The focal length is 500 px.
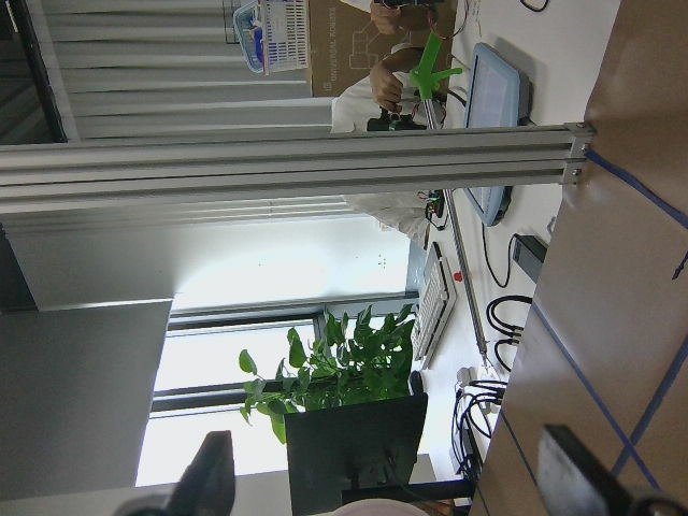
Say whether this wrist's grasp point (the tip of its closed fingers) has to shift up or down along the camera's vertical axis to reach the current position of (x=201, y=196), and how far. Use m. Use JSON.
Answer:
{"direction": "up", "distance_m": 0.122}

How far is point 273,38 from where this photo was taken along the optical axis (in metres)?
2.479

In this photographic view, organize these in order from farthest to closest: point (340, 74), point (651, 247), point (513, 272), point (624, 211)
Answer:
1. point (340, 74)
2. point (513, 272)
3. point (624, 211)
4. point (651, 247)

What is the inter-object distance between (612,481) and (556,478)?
22 millimetres

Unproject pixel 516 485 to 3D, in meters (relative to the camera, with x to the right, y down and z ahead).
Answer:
(0.278, 0.372, 0.817)

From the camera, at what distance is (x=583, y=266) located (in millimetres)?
590

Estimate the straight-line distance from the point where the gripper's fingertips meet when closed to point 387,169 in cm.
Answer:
40.2

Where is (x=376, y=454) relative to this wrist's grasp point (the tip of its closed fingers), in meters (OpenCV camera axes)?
(0.060, 0.407, 1.024)

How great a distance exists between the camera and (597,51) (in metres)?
0.657

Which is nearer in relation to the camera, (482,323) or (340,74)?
(482,323)

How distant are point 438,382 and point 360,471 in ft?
1.280

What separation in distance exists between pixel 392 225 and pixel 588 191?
1.258 m

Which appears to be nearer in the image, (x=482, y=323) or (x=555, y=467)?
(x=555, y=467)

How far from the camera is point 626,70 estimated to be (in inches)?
19.47

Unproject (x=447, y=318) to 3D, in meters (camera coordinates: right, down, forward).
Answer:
(0.270, 0.162, 1.333)

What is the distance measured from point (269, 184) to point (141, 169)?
12.5 centimetres

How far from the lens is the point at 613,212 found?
20.83 inches

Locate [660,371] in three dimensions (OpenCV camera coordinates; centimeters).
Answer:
(30.2, 10.9, 47.8)

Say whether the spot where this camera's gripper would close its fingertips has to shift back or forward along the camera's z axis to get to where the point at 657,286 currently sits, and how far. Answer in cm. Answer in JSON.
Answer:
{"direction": "forward", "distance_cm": 31.5}

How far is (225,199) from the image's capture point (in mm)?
523

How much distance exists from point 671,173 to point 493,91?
0.496m

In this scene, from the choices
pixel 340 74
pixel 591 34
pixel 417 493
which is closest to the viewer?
pixel 591 34

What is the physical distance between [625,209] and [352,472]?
94.5 cm

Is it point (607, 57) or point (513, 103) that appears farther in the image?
point (513, 103)

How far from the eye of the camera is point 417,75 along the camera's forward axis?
43.50 inches

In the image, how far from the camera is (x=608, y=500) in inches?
4.29

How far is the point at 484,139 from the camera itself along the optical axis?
21.04 inches
